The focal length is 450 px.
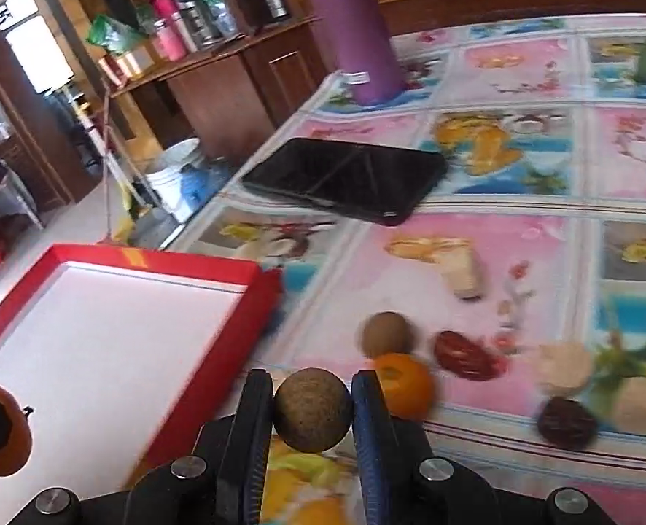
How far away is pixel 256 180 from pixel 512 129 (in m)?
0.217

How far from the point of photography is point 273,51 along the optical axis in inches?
53.54

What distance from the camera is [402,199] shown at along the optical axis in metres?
0.290

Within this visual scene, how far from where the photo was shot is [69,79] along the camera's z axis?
201.5 cm

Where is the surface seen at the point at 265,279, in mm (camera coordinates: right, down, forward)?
(-32, 10, 251)

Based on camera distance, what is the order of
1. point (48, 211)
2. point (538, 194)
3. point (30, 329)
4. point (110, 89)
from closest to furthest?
1. point (538, 194)
2. point (30, 329)
3. point (110, 89)
4. point (48, 211)

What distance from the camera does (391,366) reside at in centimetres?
17.5

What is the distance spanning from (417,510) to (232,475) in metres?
0.033

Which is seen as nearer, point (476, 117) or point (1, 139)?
point (476, 117)

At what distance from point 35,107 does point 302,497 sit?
3.868 m

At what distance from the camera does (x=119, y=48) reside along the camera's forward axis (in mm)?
1623

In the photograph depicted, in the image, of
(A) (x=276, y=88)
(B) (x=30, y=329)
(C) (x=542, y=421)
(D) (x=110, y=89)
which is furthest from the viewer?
(D) (x=110, y=89)

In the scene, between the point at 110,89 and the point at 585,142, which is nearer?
the point at 585,142

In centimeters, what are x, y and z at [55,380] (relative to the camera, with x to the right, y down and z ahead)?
(-18.9, 8.4, 26.8)

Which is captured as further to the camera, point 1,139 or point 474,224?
point 1,139

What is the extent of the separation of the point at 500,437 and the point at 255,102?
1.473 m

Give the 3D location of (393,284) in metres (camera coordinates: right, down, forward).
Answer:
(0.039, 0.012, 0.248)

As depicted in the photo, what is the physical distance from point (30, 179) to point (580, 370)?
13.828 feet

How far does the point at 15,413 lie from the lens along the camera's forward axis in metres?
0.124

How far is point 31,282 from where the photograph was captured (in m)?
0.354

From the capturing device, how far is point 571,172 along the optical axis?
0.854 feet

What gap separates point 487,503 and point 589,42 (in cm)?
48.6

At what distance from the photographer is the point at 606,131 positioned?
0.277 meters
